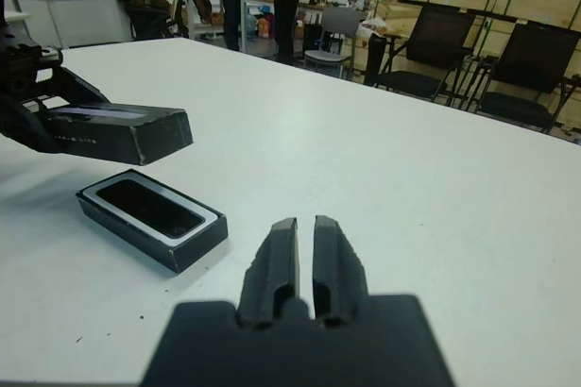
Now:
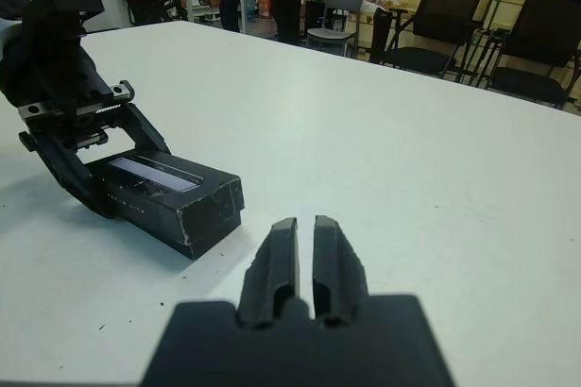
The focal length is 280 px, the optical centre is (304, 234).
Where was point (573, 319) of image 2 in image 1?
[559, 340]
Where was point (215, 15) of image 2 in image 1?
[216, 34]
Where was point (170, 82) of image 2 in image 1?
[166, 96]
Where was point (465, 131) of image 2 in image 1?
[453, 152]
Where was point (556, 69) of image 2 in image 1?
[544, 95]
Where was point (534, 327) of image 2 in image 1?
[520, 347]
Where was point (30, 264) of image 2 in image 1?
[10, 273]
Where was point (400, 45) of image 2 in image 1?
[393, 69]
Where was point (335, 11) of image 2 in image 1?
[332, 35]
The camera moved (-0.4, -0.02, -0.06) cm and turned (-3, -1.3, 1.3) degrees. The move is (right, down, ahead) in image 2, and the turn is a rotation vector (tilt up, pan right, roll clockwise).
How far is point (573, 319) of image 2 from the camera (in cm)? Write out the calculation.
Match in image 1: (559, 340)
Lens distortion: too large to triangulate
Depth by eye ≈ 17.4 cm
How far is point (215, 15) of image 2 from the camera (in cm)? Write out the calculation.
Match in image 1: (216, 34)
Lens distortion: small
Corrected for the turn = (216, 34) rotated by (3, 1.3, -1.3) degrees = (215, 15)
Shift in x = 215 − 215 = 0 px, too small to triangulate
Depth by eye ≈ 300.5 cm
